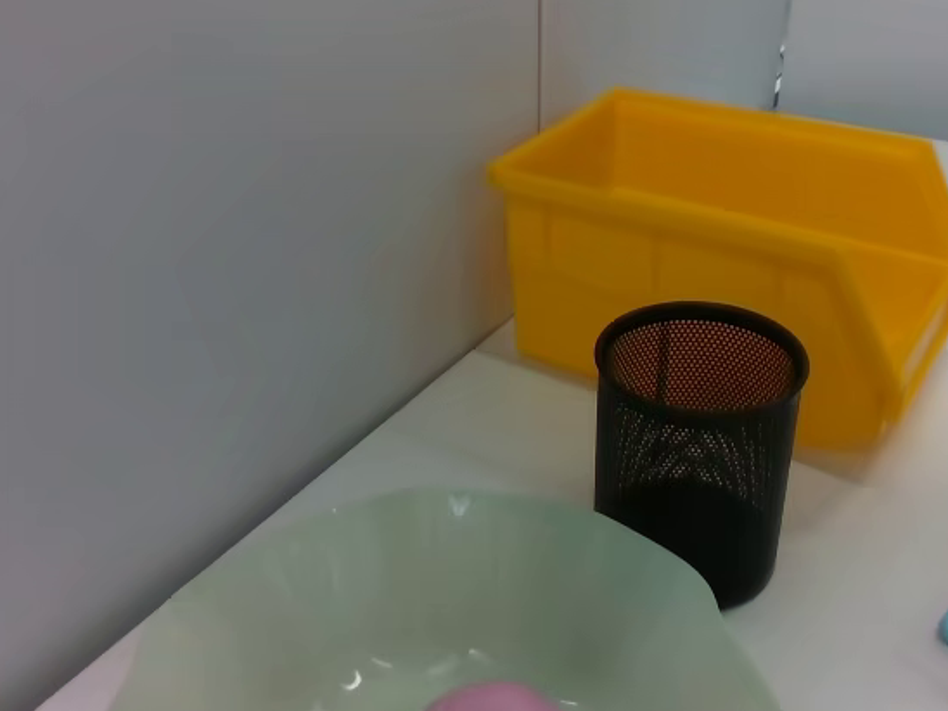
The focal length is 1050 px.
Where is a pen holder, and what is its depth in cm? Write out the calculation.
Pixel: (703, 436)
Edges: (598, 435), (787, 468)
Apparent size = √((787 − 598)² + (468 − 435)²) = 192 px
Actual size ≈ 7.5 cm
Distance from the camera = focal length × actual size / apparent size = 1050 × 7.5 / 192 = 41.0 cm
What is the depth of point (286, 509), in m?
0.504
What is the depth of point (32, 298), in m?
0.361
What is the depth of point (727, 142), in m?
0.600
